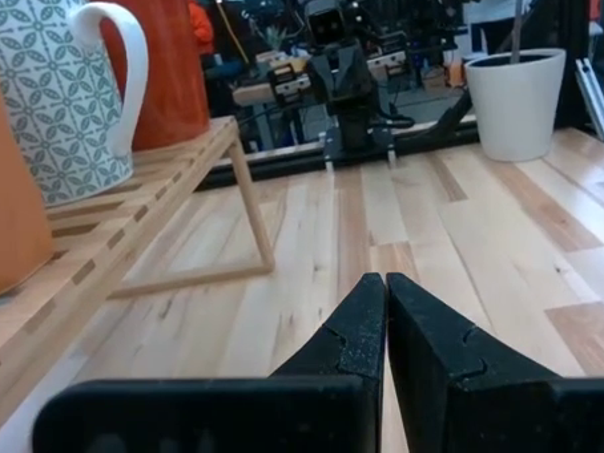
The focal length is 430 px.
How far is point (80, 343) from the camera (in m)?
0.44
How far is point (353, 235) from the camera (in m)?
0.55
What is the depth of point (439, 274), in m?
0.44
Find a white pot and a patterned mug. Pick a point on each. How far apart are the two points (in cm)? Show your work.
White pot: pixel (515, 89), depth ≈ 62.1 cm
Patterned mug: pixel (36, 23), depth ≈ 21.3 cm
Gap in the image plane ≈ 41.3 cm
Depth gap = 62.1 − 21.3 = 40.8 cm
Distance = √(gap in the image plane² + depth gap²) = √(41.3² + 40.8²) = 58.1 cm
